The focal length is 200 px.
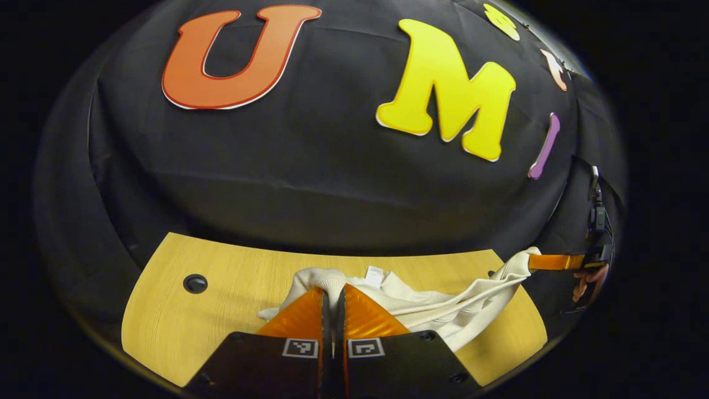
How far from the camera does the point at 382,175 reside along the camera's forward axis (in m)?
0.381

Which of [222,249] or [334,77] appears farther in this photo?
[222,249]

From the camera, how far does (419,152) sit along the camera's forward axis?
0.367 metres

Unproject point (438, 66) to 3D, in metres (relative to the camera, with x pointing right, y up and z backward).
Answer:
(0.164, 0.278, -0.269)

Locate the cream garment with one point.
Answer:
(421,303)

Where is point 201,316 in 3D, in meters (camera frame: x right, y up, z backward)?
(-0.250, -0.225, -0.204)

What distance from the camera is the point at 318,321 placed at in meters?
0.088

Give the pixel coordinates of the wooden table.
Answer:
[188,323]

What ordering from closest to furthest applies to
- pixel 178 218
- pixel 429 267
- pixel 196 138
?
1. pixel 196 138
2. pixel 178 218
3. pixel 429 267

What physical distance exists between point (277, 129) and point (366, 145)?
156mm

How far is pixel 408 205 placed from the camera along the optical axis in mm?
437

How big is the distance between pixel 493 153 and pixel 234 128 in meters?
0.562

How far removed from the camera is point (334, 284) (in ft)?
0.427

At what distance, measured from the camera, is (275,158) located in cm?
32.0

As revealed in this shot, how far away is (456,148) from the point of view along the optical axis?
37.7cm

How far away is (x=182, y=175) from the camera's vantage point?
0.935 feet

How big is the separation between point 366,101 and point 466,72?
9.37 inches

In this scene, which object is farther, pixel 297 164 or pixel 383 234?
pixel 383 234

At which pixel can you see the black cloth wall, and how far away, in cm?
(326,179), 36.2 cm

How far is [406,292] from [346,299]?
330 millimetres
